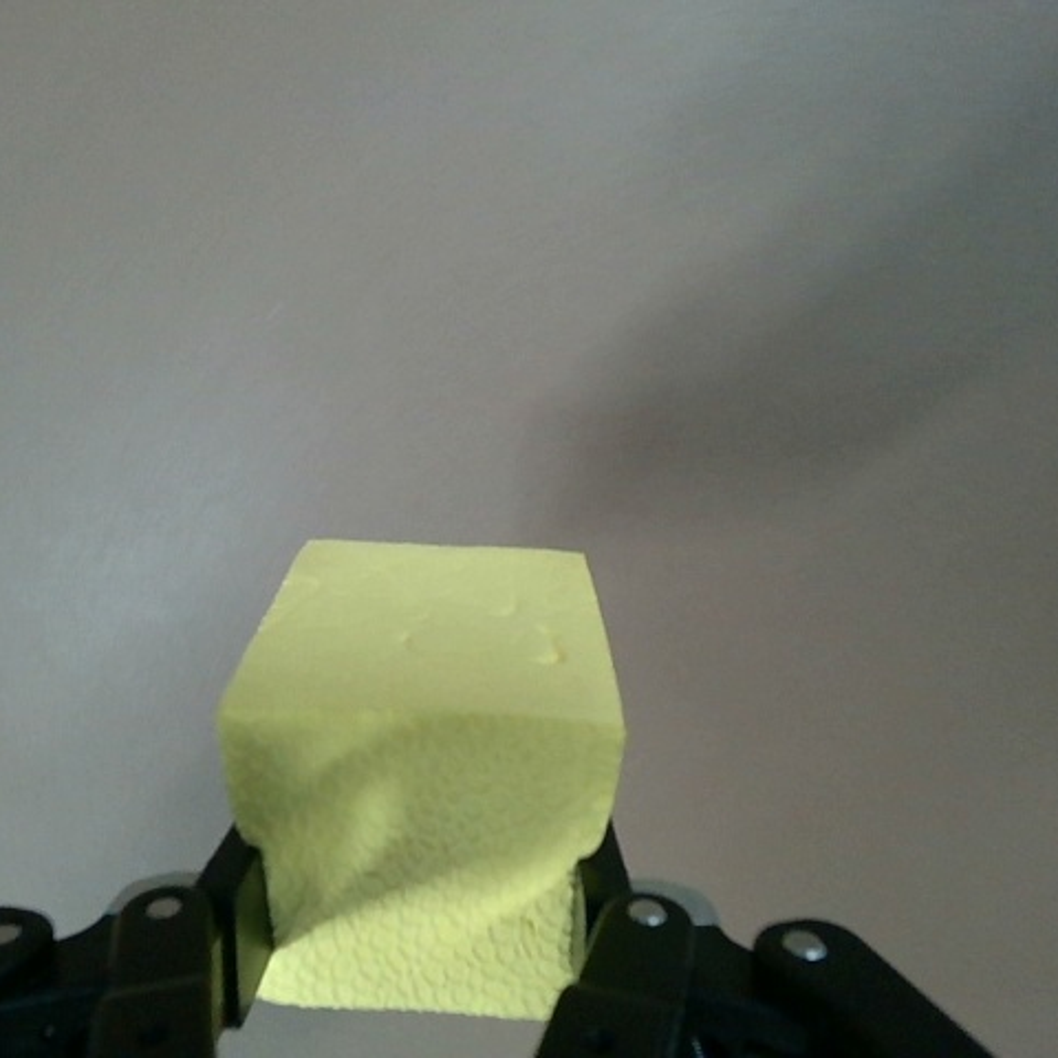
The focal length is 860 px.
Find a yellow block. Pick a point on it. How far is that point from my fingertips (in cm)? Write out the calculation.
Where the fingertips would meet: pixel (427, 861), depth ≈ 16.4 cm
Yellow block: pixel (422, 737), depth ≈ 12.6 cm
Ahead = object depth - fingertip depth = 12.6 - 16.4 = -3.8 cm
Right of the fingertips ≈ 0.2 cm
Down from the fingertips ≈ -3.3 cm
Straight-line distance = √(ahead² + right² + down²) = √((-3.8)² + 0.2² + (-3.3)²) = 5.0 cm
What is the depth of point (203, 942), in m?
0.107
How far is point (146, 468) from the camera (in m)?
0.313
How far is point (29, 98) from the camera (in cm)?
28.1
